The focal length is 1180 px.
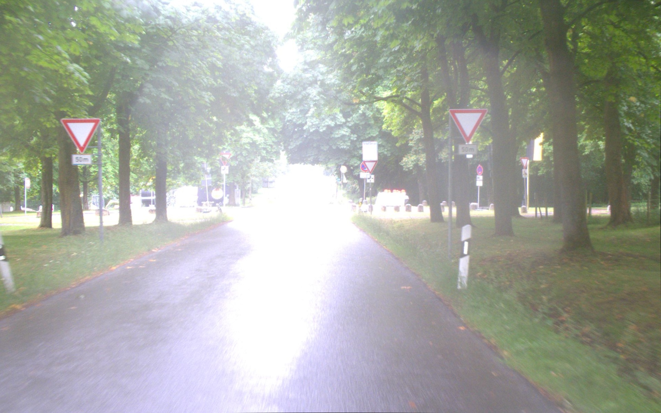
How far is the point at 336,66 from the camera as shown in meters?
52.9

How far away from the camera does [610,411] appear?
28.4 feet

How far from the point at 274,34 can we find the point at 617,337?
31440 mm

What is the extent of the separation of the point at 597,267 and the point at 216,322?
11509 mm

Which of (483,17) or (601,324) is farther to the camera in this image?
(483,17)

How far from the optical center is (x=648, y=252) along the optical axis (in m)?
26.9

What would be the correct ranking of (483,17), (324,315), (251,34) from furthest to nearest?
(251,34)
(483,17)
(324,315)

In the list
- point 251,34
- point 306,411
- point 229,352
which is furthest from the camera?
point 251,34

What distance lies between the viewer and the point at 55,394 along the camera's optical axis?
869 cm

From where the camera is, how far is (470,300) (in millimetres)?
16092

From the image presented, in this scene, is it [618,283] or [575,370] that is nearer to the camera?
[575,370]

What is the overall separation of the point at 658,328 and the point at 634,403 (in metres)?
5.32

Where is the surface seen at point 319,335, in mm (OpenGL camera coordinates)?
(-92, -1343, -11937)

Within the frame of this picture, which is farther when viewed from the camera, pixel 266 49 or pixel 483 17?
pixel 266 49

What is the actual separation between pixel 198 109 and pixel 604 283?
29438 mm

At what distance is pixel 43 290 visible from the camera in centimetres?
1711

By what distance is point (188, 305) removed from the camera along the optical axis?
48.4 feet

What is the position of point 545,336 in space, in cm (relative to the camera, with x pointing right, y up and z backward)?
(217, -133, -1181)

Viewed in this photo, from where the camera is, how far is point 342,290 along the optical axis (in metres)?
16.9

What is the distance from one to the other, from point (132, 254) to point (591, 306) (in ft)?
35.6

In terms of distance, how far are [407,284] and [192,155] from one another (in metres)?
35.3

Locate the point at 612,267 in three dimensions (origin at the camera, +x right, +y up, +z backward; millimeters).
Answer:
(5407, -1240, -22456)

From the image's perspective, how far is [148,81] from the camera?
4075 centimetres
